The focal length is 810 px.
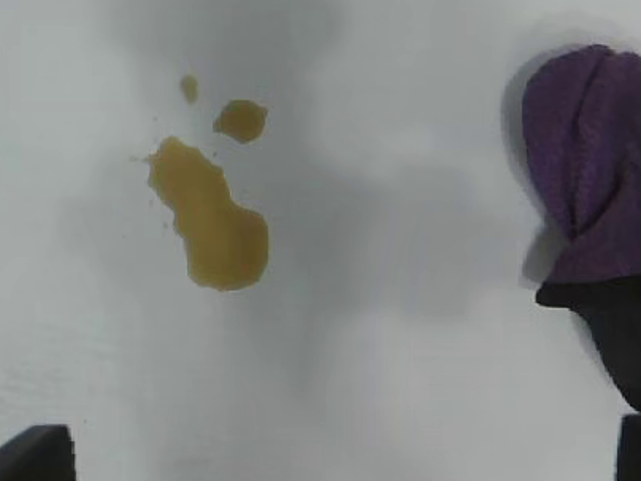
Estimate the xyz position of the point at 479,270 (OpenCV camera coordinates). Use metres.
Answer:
(0.060, 0.011, 0.307)

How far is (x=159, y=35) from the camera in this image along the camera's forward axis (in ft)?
1.203

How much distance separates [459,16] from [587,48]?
0.059 metres

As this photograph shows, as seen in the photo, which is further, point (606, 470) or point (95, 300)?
point (95, 300)

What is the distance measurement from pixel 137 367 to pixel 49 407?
50 mm

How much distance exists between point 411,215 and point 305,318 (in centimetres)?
6.1

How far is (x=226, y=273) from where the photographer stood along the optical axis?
1.136 feet

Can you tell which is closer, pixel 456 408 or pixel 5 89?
pixel 456 408

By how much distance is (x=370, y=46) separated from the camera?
1.077 feet

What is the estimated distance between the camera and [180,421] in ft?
1.145

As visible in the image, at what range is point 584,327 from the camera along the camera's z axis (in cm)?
29.2

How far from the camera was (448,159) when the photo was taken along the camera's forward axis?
1.028 feet

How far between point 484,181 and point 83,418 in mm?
206

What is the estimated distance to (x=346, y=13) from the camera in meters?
0.334

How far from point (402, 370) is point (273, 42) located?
146mm

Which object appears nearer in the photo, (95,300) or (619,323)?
(619,323)

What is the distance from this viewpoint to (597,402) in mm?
289

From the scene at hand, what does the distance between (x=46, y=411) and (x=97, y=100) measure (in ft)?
0.473

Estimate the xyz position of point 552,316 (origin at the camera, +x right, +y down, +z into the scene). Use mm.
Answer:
(85, 28, 296)

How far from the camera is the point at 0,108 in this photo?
1.297ft

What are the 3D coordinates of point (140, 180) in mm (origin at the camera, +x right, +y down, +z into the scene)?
(-80, -27, 365)
